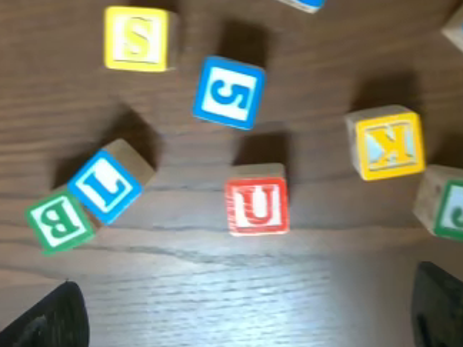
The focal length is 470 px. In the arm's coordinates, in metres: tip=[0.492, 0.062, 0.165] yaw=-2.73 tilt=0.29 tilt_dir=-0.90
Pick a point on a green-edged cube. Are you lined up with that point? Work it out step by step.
Green-edged cube: at (459, 207)
Where the gripper would land: (258, 164)
Error right in the picture ≈ 0.099 m
Error up in the picture ≈ -0.017 m
Picture right, in the arm's axes = (cos(yaw), sin(yaw)) = (cos(-2.73), sin(-2.73)) = (-0.916, -0.400)
Picture up, in the arm's axes = (-sin(yaw), cos(yaw)) = (0.400, -0.916)
Move = error right × picture right + error up × picture up = 0.099 × (-0.916, -0.400) + (-0.017) × (0.400, -0.916) = (-0.097, -0.024) m
Goal = tip + move = (0.492, 0.062) + (-0.097, -0.024) = (0.395, 0.038) m
Length of the move = √((-0.097)² + (-0.024)²) = 0.100 m
Lined up (within 0.02 m)? 0.100 ≥ 0.02, so no
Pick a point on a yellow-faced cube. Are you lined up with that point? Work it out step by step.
Yellow-faced cube: at (139, 26)
Where the gripper would land: (258, 164)
Error right in the picture ≈ -0.058 m
Error up in the picture ≈ 0.070 m
Picture right, in the arm's axes = (cos(yaw), sin(yaw)) = (cos(-2.73), sin(-2.73)) = (-0.916, -0.400)
Picture up, in the arm's axes = (-sin(yaw), cos(yaw)) = (0.400, -0.916)
Move = error right × picture right + error up × picture up = -0.058 × (-0.916, -0.400) + 0.070 × (0.400, -0.916) = (0.081, -0.041) m
Goal = tip + move = (0.492, 0.062) + (0.081, -0.041) = (0.573, 0.021) m
Length of the move = √(0.081² + (-0.041)²) = 0.091 m
Lined up (within 0.02 m)? 0.091 ≥ 0.02, so no
